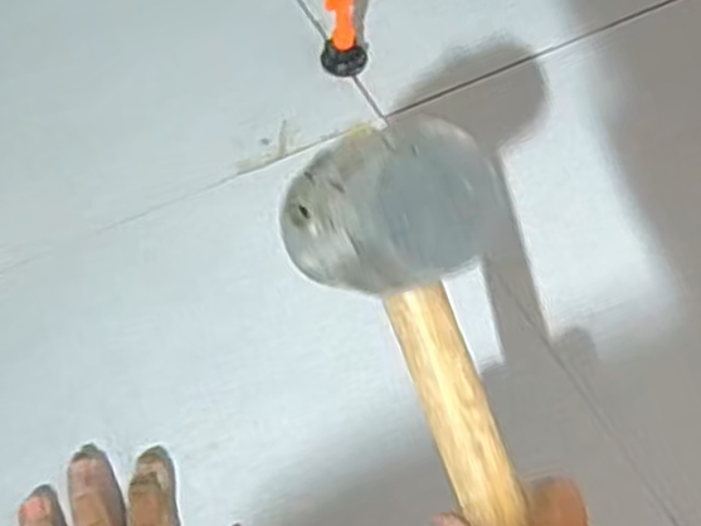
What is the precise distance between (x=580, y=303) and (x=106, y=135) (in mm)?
355

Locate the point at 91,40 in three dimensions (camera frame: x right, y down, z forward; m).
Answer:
(-0.202, -0.173, 0.738)

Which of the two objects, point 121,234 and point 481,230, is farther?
point 121,234

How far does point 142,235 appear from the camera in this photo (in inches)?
24.54

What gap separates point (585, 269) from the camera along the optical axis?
601mm

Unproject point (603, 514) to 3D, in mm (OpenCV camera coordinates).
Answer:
(137, 136, 519)

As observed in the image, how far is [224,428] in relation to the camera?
0.55 metres

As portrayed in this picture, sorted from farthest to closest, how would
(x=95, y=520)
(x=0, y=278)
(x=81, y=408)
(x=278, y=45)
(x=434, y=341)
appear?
(x=278, y=45) > (x=0, y=278) > (x=81, y=408) > (x=95, y=520) > (x=434, y=341)

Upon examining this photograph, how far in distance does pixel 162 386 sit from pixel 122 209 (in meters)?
0.14

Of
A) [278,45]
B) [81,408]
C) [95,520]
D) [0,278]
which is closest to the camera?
[95,520]

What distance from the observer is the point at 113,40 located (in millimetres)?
735

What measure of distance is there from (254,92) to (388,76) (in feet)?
0.32

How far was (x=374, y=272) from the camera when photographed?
12.95 inches

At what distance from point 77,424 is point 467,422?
0.913ft

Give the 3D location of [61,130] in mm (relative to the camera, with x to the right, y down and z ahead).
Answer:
(-211, -97, 697)

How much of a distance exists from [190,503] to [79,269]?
179 mm

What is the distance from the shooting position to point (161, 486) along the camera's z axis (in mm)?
518

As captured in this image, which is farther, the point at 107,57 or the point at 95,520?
the point at 107,57

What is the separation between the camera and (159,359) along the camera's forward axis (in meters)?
0.57

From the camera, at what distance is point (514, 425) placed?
0.55 metres

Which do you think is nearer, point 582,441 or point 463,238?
point 463,238

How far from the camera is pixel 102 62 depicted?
2.380 feet

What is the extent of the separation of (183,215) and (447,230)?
0.33 meters
